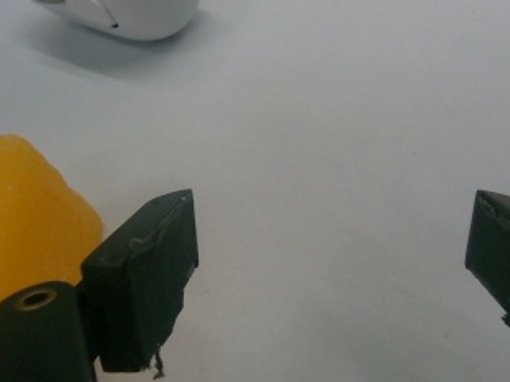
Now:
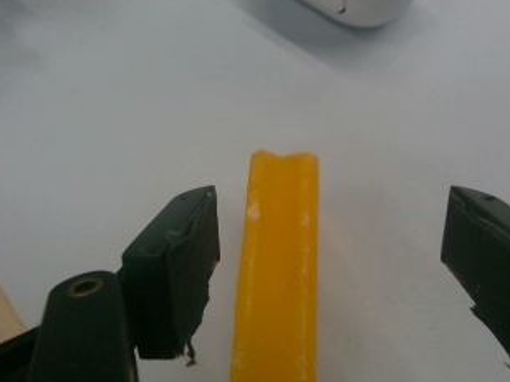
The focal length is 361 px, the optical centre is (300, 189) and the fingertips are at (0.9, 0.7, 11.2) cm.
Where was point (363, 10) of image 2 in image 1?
[142, 23]
